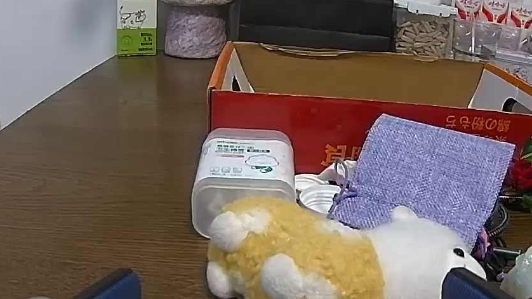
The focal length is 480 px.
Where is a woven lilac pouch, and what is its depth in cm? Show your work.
Location: (430, 175)
Endpoints: (353, 167), (496, 200)
Size in pixels = √((496 - 353)² + (200 - 167)²) = 147 px
Physical size ≈ 9.7 cm
Distance from the camera = focal length · physical size / size in pixels = 480 · 9.7 / 147 = 31.7 cm
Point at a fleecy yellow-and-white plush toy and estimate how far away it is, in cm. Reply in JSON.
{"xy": [328, 280], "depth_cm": 18.1}
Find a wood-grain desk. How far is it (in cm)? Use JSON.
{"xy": [42, 188], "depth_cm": 33.7}
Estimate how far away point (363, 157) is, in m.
0.312
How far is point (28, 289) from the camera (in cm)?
22.9
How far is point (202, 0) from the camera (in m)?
0.747
